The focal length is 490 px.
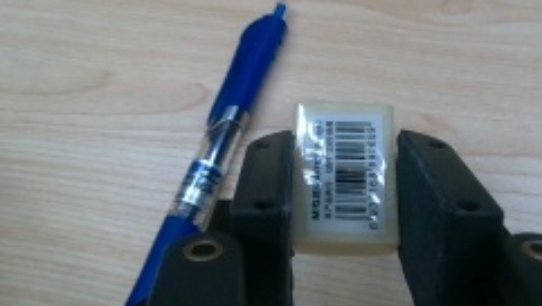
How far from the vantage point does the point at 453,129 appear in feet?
0.543

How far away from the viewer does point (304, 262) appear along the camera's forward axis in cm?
15.1

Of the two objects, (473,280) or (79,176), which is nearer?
(473,280)

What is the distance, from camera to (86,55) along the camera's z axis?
8.03 inches

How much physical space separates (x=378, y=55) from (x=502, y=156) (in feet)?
0.192

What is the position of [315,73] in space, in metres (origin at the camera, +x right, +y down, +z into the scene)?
(0.017, -0.030, 0.184)

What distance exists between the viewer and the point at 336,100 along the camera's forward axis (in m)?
0.177

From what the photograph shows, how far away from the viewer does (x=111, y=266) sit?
0.159m

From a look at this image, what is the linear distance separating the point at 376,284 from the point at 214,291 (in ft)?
0.302

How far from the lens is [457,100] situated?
171 mm

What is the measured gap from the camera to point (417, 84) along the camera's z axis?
0.578ft

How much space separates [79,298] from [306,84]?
0.105 metres

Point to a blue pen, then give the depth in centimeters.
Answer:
[232,124], 16.9 centimeters

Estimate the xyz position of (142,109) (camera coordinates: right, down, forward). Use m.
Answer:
(-0.048, -0.017, 0.187)

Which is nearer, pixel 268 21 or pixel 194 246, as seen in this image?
pixel 194 246

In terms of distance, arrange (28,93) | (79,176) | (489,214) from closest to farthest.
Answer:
(489,214), (79,176), (28,93)

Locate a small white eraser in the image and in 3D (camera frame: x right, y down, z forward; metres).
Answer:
[342, 183], at (0.015, 0.006, 0.099)

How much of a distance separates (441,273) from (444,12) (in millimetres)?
144

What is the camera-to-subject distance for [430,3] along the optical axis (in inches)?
7.62
